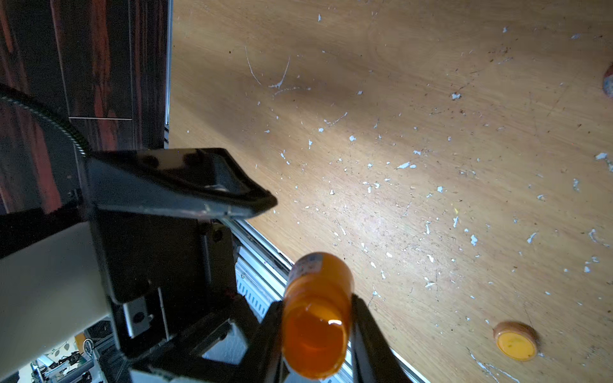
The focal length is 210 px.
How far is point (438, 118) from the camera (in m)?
0.227
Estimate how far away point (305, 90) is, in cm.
30.6
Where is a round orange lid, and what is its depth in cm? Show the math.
Location: (515, 341)
Edges: (515, 359), (516, 321)
Size in the image = sqrt((516 - 515)**2 + (359 - 321)**2) = 38 px
True size ~ 3.8 cm
Distance from the camera = focal length * true size / size in the image = 210 * 3.8 / 38 = 21.0 cm
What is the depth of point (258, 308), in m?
0.478
